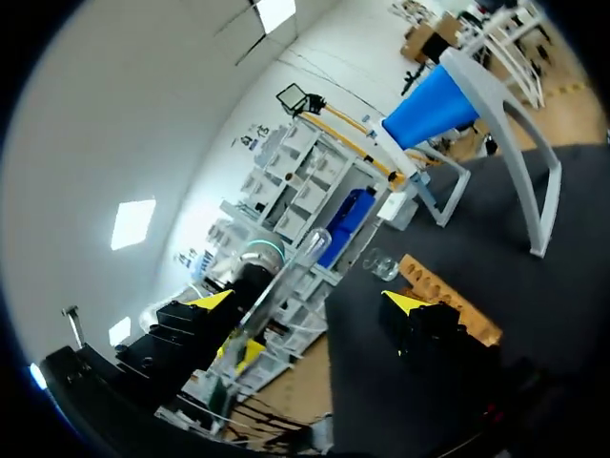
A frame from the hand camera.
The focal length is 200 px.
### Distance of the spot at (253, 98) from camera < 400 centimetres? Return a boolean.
true

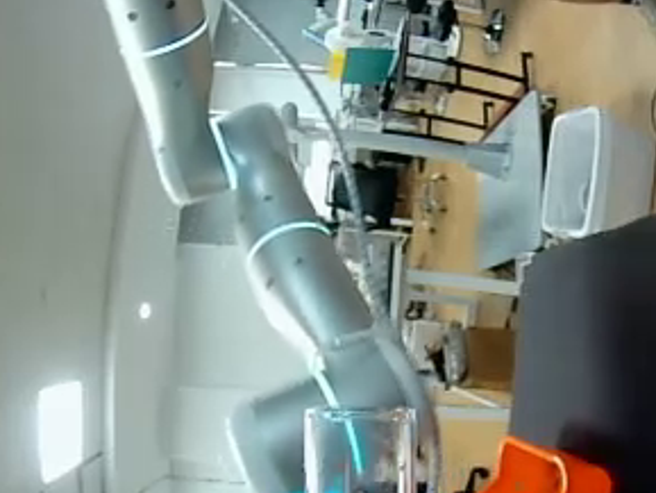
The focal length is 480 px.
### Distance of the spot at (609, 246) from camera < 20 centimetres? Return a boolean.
false

